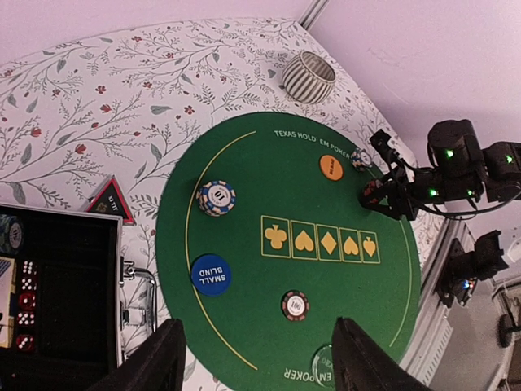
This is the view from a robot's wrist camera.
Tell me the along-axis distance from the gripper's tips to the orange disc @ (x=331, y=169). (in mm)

380 mm

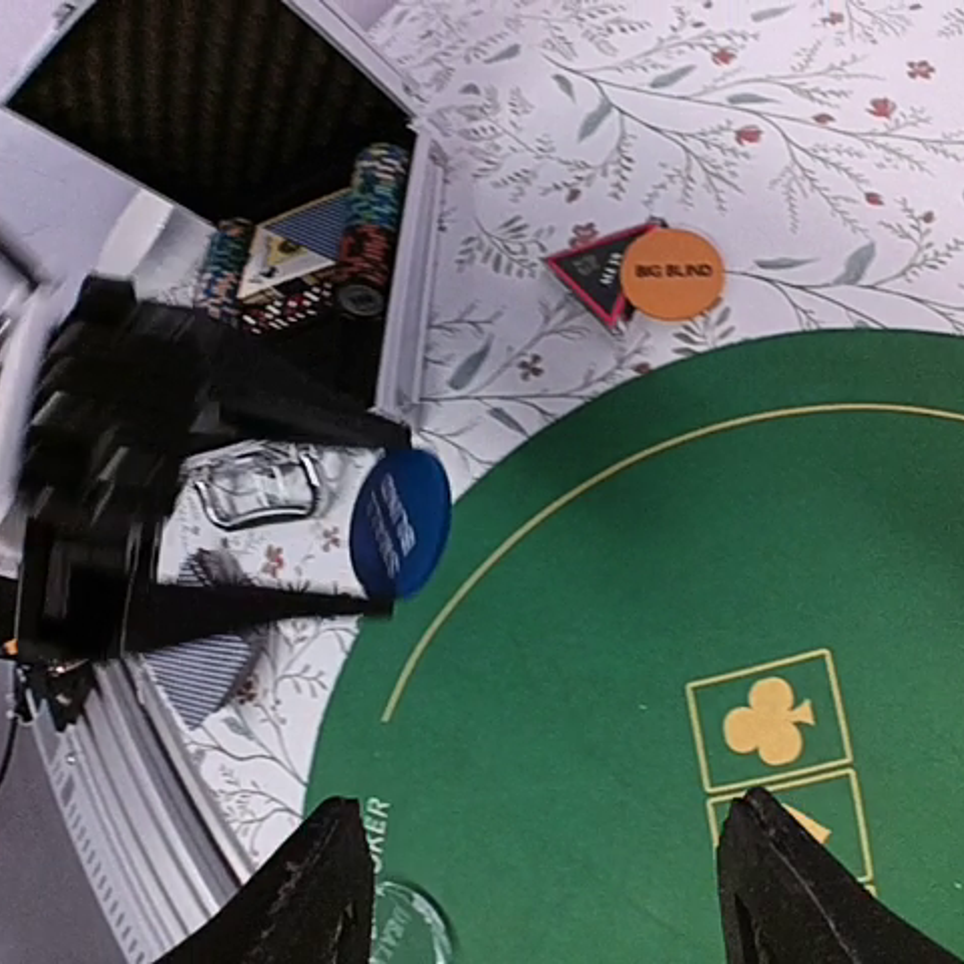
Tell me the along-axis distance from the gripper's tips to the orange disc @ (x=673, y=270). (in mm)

250 mm

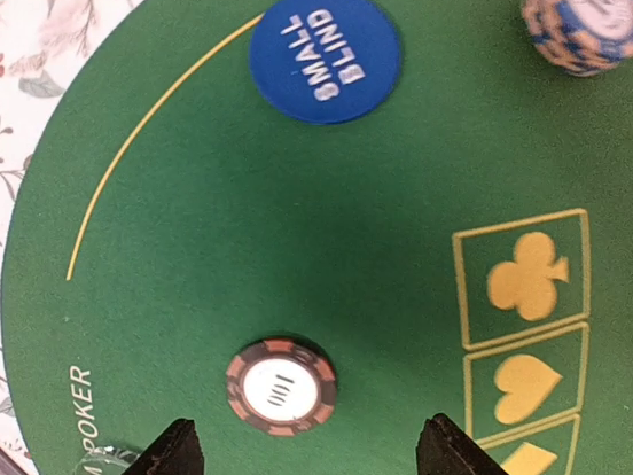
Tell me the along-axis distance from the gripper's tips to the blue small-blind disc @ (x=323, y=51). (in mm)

67 mm

